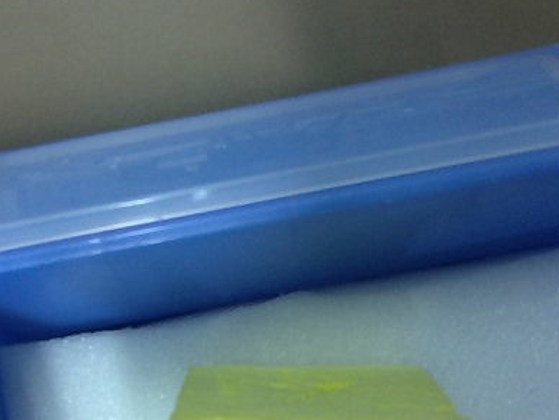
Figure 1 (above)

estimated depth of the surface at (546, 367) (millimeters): 182
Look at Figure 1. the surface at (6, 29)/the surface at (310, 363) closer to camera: surface at (310, 363)
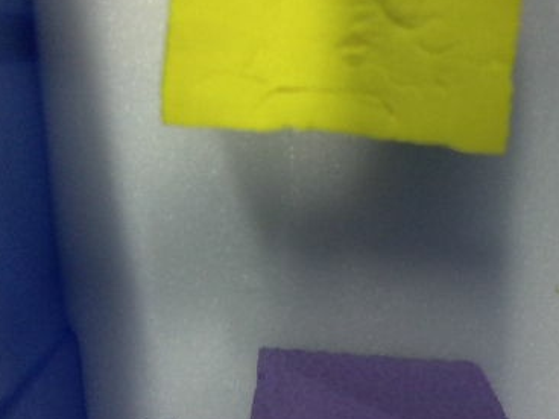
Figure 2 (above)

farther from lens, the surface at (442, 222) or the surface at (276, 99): surface at (442, 222)
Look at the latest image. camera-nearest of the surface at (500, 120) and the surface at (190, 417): surface at (500, 120)
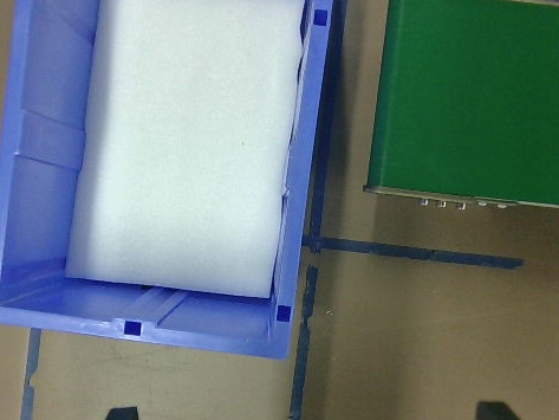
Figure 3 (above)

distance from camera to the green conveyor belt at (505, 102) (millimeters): 415
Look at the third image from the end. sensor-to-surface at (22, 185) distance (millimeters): 161
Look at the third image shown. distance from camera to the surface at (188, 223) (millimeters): 451
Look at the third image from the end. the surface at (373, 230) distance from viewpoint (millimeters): 163
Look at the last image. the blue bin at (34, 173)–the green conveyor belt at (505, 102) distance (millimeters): 346
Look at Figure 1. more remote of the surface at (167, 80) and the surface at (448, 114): surface at (167, 80)
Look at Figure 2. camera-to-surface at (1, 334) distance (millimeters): 159
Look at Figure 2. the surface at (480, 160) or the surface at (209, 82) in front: surface at (209, 82)
